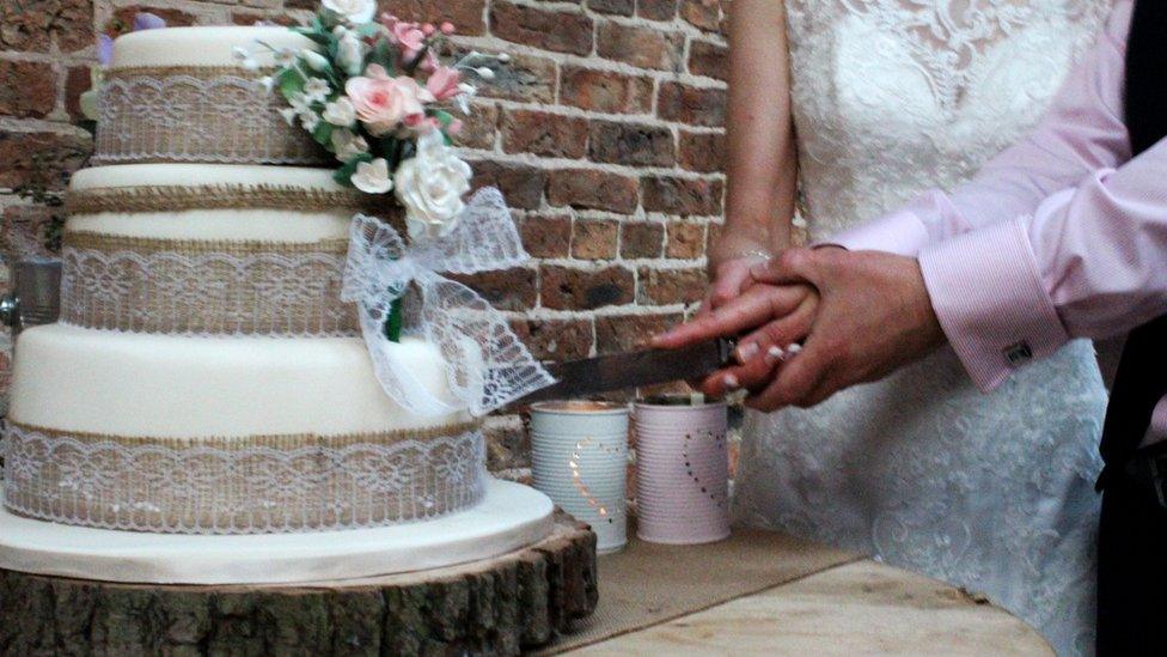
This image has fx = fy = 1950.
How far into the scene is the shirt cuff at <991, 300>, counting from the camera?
Looks like 1.46 metres.
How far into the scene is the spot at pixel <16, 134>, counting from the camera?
Looks like 1.90 metres.
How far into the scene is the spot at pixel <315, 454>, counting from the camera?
Looks like 1.39 metres.
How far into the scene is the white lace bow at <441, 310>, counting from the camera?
Looks like 1.49 metres.
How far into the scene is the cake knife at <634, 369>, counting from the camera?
Looks like 1.52 metres.
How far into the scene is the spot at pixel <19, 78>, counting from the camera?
Looks like 1.90 metres.
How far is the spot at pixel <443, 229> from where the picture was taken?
I'd say 1.44 metres.
